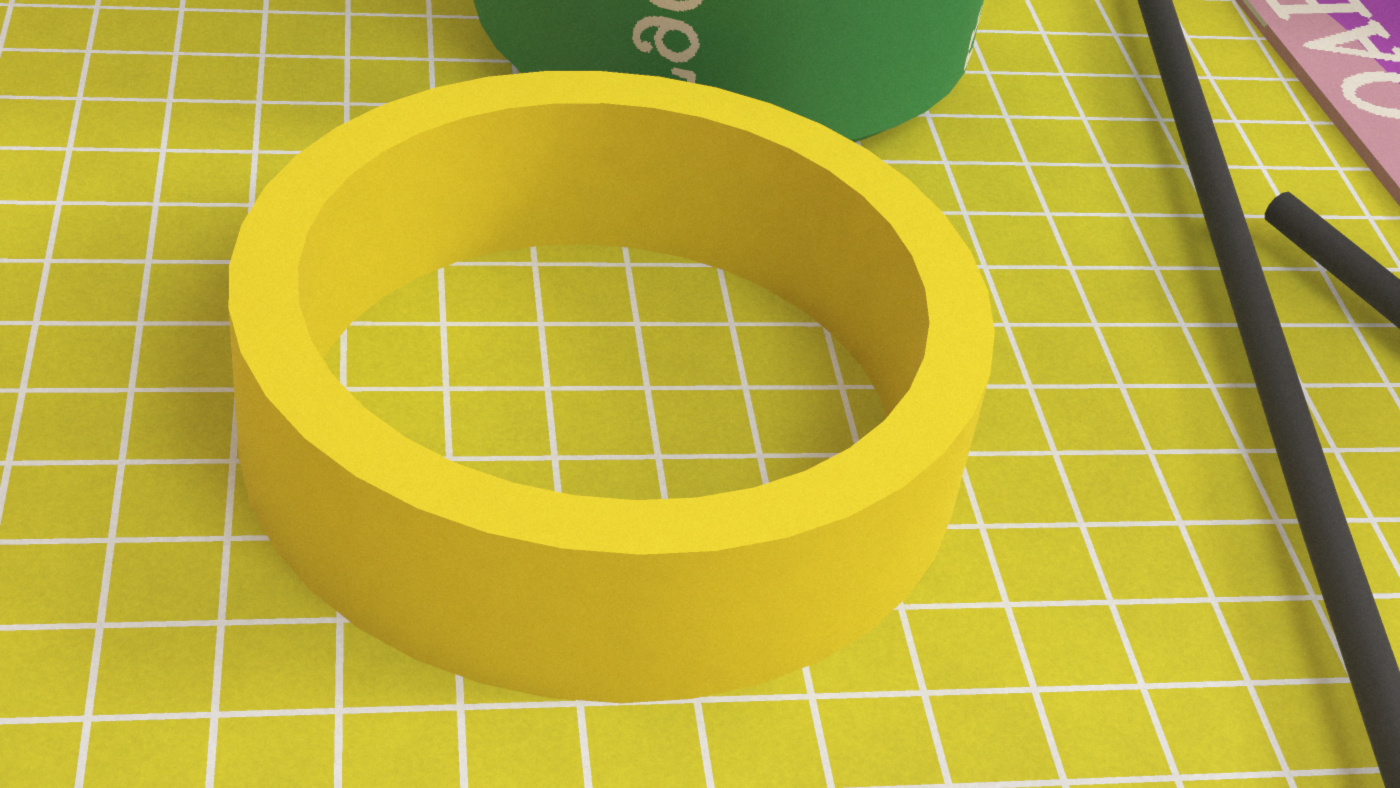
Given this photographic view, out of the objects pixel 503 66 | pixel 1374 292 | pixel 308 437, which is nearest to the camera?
pixel 308 437

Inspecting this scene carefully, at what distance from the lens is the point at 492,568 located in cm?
20.5

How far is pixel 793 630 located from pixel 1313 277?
0.12m

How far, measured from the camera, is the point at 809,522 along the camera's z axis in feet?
0.68

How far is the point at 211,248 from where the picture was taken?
27.0cm

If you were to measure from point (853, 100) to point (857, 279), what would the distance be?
4.2 centimetres

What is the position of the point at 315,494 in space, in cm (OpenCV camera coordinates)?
(-4.2, 1.1, 21.4)

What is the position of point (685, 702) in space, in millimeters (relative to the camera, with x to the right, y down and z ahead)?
(-2, 35, 219)

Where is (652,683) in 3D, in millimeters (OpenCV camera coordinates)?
(-5, 32, 216)

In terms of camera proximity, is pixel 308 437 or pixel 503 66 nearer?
pixel 308 437

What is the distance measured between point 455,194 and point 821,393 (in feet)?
0.19

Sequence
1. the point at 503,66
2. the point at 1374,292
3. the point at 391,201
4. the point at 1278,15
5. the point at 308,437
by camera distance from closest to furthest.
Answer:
the point at 308,437, the point at 391,201, the point at 1374,292, the point at 503,66, the point at 1278,15

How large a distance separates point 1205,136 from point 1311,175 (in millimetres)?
22

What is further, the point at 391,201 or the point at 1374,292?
the point at 1374,292

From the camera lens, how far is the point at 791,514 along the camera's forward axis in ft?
0.69

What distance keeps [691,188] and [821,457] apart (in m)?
0.04

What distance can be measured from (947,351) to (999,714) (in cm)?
4.3

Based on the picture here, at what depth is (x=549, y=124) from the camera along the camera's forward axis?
265 mm

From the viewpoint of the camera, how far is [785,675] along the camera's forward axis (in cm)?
22.4

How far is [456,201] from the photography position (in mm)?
267

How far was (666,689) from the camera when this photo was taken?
0.714 feet

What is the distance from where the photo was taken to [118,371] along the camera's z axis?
0.25 meters
